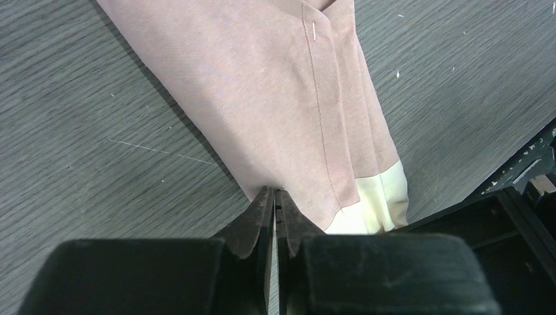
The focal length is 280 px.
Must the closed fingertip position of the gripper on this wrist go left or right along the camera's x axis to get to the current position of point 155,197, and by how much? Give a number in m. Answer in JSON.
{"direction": "left", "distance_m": 0.056}

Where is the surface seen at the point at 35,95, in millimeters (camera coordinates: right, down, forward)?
(-94, -25, 108)

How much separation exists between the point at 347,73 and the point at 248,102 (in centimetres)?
5.9

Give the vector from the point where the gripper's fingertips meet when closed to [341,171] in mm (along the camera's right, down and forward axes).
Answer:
(40, -11, 20)

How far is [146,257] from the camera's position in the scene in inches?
1.29

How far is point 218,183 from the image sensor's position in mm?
146

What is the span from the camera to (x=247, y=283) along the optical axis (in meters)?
0.05

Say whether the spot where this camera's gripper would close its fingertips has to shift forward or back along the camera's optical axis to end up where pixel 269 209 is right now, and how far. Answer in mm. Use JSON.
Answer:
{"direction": "back", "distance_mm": 37}

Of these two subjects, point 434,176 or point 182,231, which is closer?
point 182,231

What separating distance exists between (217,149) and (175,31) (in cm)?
5.5

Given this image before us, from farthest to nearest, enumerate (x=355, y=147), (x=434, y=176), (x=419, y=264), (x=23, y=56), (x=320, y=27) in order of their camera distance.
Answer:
(x=434, y=176) → (x=355, y=147) → (x=320, y=27) → (x=23, y=56) → (x=419, y=264)

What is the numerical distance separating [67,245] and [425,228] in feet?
0.61

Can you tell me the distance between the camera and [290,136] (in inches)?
6.00

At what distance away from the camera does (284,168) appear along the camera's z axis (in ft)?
0.50

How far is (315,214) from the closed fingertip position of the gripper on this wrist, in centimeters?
3.4

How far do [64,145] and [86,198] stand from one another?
0.03m

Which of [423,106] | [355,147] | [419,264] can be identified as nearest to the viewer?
[419,264]

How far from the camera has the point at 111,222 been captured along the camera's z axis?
13.0 cm

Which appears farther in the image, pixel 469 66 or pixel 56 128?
pixel 469 66

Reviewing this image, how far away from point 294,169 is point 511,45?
0.20 metres

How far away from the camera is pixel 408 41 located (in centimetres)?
17.1

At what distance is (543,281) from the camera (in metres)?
0.13

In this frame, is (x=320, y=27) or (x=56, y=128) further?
(x=320, y=27)

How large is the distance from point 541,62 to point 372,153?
0.18 meters

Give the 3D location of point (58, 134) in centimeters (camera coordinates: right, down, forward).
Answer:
(-8.9, -1.0, 11.4)

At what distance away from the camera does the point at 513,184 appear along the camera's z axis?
25.6cm

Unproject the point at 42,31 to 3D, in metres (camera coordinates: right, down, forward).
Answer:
(-0.088, -0.048, 0.105)
